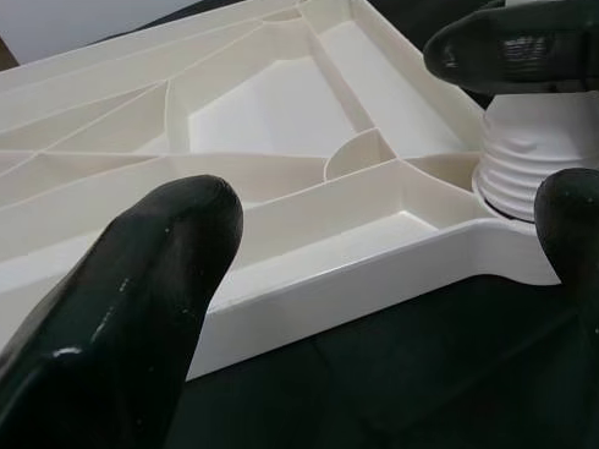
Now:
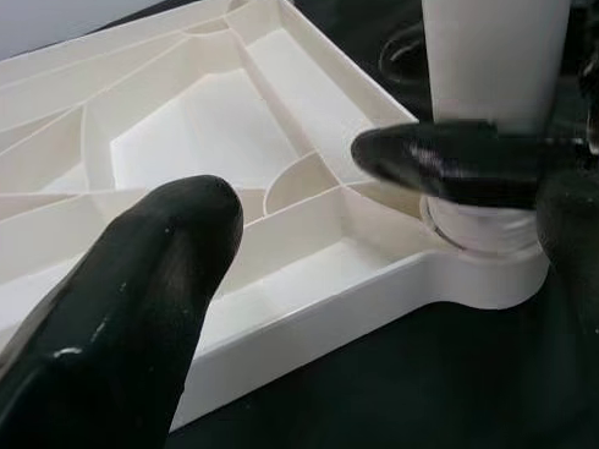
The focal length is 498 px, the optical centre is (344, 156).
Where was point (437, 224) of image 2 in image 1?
[486, 196]
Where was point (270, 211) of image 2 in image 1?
[330, 177]
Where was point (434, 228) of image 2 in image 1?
[483, 199]
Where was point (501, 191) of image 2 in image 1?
moved
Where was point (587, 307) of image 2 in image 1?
on the gripper
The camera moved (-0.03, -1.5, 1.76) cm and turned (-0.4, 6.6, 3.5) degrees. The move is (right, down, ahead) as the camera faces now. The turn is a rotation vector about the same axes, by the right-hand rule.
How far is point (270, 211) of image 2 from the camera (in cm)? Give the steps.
Match in image 1: (330, 177)
Lens distortion: small
With the camera's turn undone = (330, 177) rotated by (0.4, -6.6, -3.5) degrees = (273, 176)
Parallax in y = 176 - 211 = -35 px
Pixels from centre = 176 - 156 = 20 px
Depth = (focal length · move down - pixels from centre · move ahead) / parallax = (498 · (-1.5) - 20 · 1.76) / (-35) = (-747 - 35.2) / (-35) = -782.2 / (-35) = 22.3 cm
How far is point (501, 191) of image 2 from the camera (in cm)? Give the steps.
Match in image 1: it moved, so can't triangulate
Estimated depth ≈ 13.6 cm
